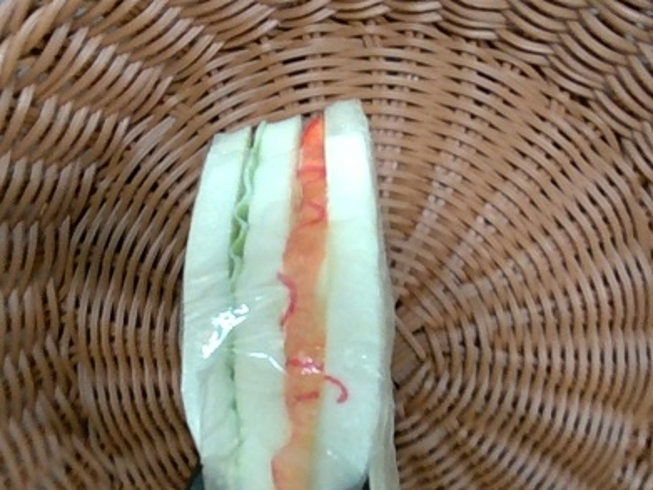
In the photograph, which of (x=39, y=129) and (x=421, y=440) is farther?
(x=421, y=440)

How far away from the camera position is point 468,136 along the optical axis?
21.7cm

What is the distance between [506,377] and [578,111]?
94 mm

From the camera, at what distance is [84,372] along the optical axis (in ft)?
0.772

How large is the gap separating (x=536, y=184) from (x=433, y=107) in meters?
0.044

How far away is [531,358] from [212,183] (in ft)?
0.420

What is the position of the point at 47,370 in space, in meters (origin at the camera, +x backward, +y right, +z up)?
(-0.231, -0.100, -0.045)

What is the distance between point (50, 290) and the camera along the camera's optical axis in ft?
0.750

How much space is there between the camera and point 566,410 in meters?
0.228

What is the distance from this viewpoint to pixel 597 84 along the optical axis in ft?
0.679

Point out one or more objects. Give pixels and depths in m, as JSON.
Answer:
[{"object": "sandwich", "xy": [291, 347], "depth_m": 0.147}]

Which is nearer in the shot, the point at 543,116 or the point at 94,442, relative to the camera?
the point at 543,116

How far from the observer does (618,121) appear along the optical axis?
21.3cm

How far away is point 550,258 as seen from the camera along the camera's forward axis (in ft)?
0.723

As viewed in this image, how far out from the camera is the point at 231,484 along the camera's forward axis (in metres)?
0.133

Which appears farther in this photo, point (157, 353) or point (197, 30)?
point (157, 353)

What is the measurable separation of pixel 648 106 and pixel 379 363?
0.409ft

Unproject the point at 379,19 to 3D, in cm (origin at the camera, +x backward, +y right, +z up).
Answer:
(-21.5, 1.8, 7.4)
